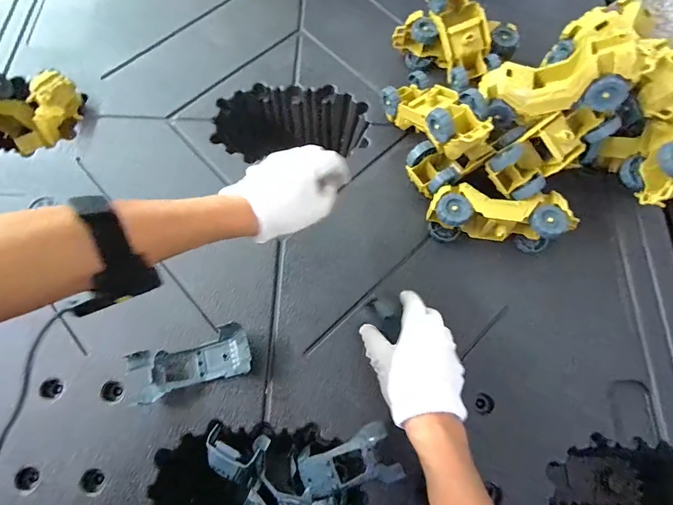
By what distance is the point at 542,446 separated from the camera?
41.6 centimetres

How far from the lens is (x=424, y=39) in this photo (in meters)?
0.532

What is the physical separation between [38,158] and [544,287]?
28.43 inches

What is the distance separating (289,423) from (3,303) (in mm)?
291

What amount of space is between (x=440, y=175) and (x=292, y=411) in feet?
1.070

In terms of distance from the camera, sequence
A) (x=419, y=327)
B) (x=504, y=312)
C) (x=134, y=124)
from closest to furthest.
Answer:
1. (x=419, y=327)
2. (x=504, y=312)
3. (x=134, y=124)

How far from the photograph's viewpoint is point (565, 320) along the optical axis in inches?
17.90

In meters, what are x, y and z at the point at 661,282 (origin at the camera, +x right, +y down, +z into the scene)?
(0.414, 0.038, 0.473)

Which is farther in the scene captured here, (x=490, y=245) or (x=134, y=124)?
(x=134, y=124)

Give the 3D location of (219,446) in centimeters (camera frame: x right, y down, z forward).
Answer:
(-12.4, 20.7, 40.9)

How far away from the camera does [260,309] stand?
1.539 ft

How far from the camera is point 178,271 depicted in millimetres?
471

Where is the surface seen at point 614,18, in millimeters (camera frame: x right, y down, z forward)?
(338, -284, 451)

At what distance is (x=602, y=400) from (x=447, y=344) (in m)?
0.212

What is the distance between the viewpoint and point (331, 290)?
475 millimetres

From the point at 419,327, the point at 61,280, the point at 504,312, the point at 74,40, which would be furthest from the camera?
the point at 74,40

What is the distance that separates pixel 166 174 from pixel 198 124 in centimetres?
8.9

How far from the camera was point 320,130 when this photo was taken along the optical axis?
629mm

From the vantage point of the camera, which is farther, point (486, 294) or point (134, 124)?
point (134, 124)

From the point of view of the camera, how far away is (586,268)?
1.559 ft

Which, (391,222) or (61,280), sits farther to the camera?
(391,222)

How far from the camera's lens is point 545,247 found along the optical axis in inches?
18.91

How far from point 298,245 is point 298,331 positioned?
10.9 centimetres
